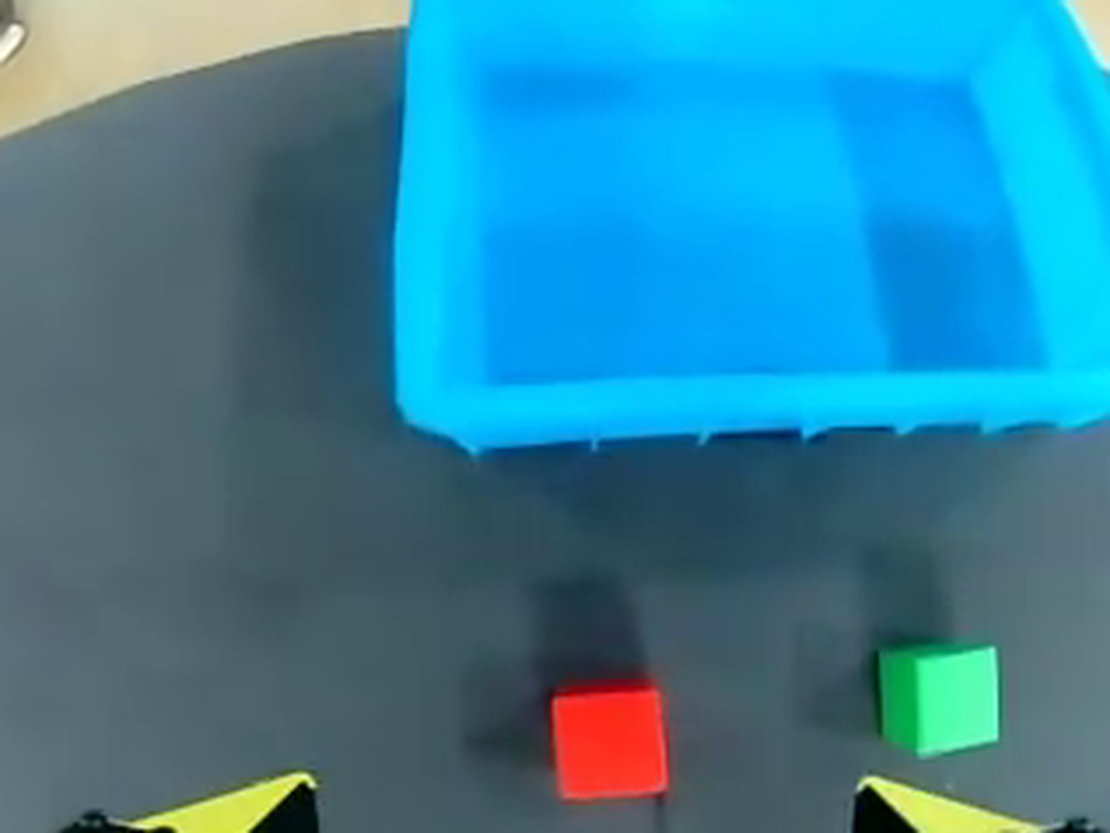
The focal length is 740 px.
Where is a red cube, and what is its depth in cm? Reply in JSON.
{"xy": [611, 740], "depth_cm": 19.5}
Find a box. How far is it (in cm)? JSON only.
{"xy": [796, 407], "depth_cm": 17.1}
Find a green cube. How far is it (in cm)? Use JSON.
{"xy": [936, 694], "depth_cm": 19.4}
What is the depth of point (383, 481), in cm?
23.3
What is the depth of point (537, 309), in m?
0.232
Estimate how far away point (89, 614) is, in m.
0.226
